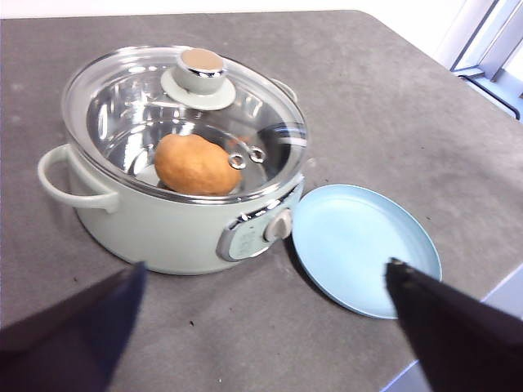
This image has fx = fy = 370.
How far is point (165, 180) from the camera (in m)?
0.392
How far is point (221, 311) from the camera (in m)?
0.389
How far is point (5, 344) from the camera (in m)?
0.078
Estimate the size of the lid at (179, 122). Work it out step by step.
True size ≈ 23.6 cm
Opposite edges: (62, 102), (306, 145)
Apparent size = sqrt((306 - 62)^2 + (145 - 102)^2) = 248 px
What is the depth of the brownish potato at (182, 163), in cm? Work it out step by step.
True size ≈ 7.9 cm
Opposite edges: (154, 162), (229, 166)
Apparent size = sqrt((229 - 154)^2 + (166 - 162)^2) = 75 px
Depth = focal length * true size / apparent size = 370 * 7.9 / 75 = 39.0 cm
